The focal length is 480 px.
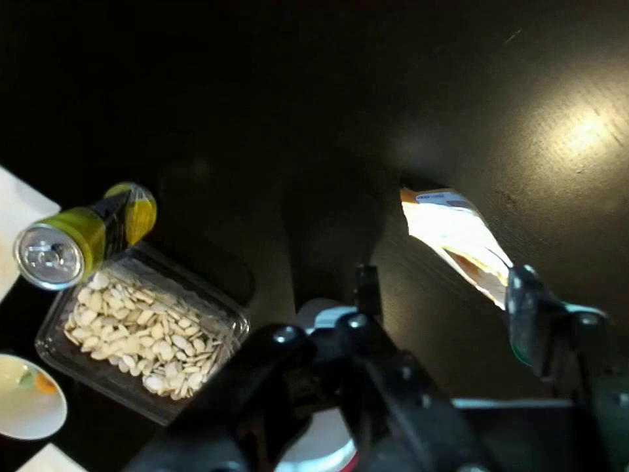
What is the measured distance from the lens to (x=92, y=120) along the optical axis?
0.497 metres

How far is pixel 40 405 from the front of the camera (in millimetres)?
605

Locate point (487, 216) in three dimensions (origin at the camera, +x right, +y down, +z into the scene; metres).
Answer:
(0.174, -0.020, 0.471)

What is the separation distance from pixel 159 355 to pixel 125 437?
0.208 meters

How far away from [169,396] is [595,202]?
485 mm

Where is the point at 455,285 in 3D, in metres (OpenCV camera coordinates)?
(0.150, 0.053, 0.502)

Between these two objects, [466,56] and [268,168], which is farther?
[268,168]

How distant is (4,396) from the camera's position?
0.606m

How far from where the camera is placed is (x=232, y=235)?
52.0 cm

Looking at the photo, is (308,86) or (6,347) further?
(6,347)

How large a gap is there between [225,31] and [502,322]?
40.6 centimetres

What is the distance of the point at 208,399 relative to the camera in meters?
0.098

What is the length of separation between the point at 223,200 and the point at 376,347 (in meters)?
0.416

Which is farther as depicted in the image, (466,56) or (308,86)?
(308,86)

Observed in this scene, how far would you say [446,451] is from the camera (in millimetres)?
72

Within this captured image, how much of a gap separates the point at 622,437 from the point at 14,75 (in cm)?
57.0

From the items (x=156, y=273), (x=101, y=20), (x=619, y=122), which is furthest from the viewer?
(x=156, y=273)

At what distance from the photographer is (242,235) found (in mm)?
518

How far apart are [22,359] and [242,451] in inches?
23.38

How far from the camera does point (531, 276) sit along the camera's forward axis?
0.148 m

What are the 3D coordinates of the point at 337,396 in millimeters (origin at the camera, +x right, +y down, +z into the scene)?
(6, 40, 121)

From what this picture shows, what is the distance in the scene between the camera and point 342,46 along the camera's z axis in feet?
1.426

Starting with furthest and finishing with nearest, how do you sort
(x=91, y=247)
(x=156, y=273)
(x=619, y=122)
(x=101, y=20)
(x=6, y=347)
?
(x=6, y=347) > (x=156, y=273) > (x=101, y=20) > (x=619, y=122) > (x=91, y=247)
